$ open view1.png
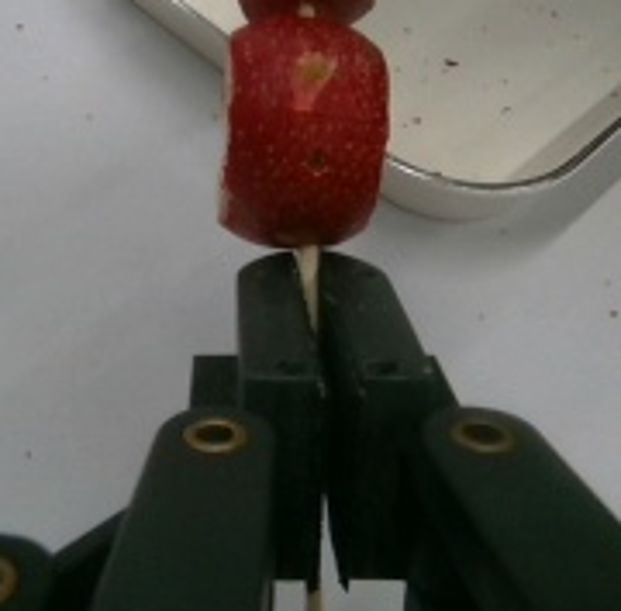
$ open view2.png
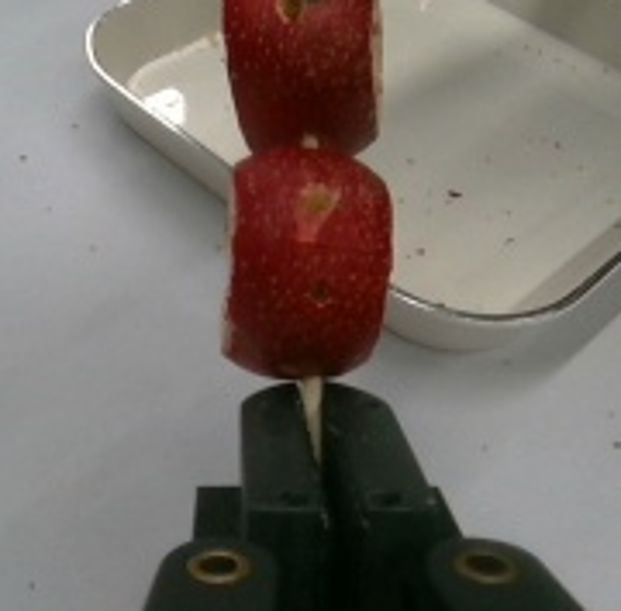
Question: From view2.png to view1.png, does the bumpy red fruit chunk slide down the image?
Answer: No

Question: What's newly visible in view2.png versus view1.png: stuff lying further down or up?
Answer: Up

